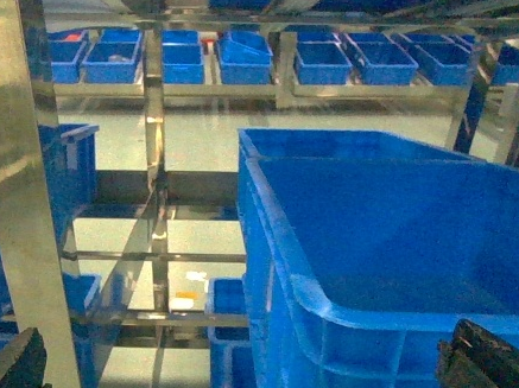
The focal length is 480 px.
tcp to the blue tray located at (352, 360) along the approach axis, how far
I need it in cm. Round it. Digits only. 9
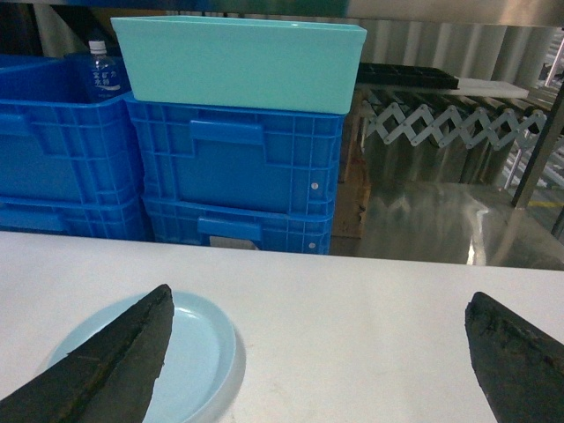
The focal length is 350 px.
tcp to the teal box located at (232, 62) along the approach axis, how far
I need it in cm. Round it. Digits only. 41
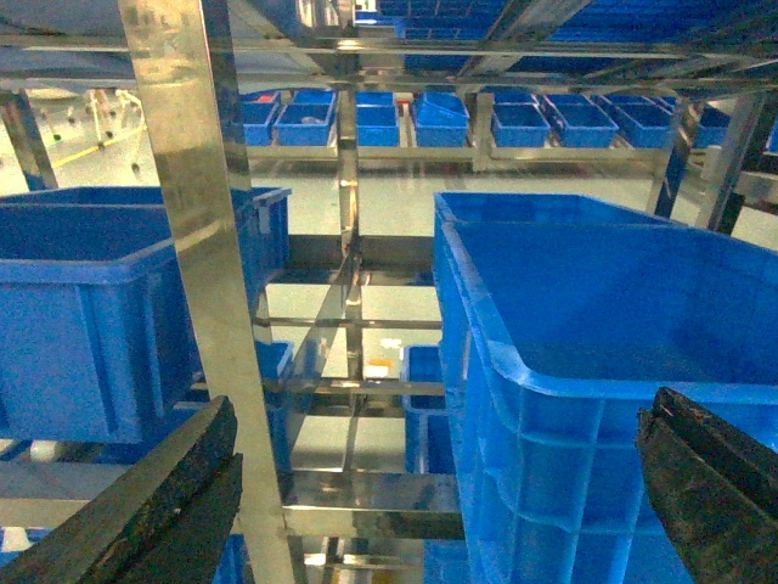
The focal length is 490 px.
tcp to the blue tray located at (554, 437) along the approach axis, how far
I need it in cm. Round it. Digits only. 9
